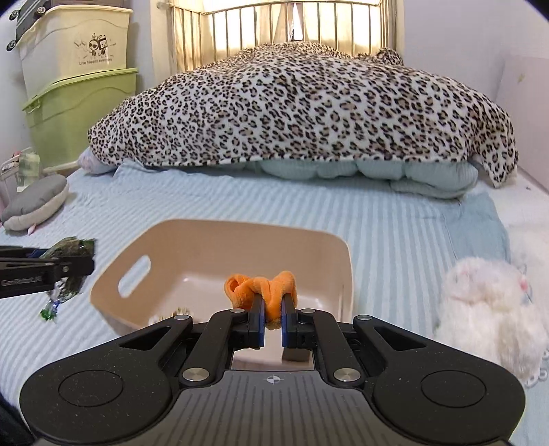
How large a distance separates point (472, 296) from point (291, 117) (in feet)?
1.906

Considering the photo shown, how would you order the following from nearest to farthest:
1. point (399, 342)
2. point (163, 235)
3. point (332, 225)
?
point (399, 342)
point (163, 235)
point (332, 225)

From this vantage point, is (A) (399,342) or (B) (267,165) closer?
(A) (399,342)

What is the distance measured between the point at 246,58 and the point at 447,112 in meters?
1.195

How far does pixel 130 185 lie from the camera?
0.771 meters

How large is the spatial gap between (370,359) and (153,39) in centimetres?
181.6

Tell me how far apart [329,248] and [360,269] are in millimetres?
130

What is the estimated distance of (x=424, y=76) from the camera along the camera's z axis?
1.628ft

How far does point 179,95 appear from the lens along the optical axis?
733 mm

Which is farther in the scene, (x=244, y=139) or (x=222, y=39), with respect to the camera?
(x=222, y=39)

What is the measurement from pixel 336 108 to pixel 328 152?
0.123 m

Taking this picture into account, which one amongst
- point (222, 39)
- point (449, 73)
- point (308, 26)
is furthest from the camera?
point (222, 39)

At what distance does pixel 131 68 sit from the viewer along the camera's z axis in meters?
1.172

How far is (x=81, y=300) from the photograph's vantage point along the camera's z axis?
1.221 ft

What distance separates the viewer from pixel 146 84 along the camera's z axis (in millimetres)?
1271

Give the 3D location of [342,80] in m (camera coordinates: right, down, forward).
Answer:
(0.186, -0.429, 0.569)

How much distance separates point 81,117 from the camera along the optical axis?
920 mm

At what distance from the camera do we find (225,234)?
1.228 ft

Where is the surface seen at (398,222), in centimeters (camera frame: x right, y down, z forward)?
(29.3, -4.5, 54.7)

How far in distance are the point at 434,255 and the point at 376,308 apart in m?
0.211

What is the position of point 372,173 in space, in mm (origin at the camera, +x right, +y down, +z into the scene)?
(294, -201, 699)

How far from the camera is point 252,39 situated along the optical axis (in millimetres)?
1505
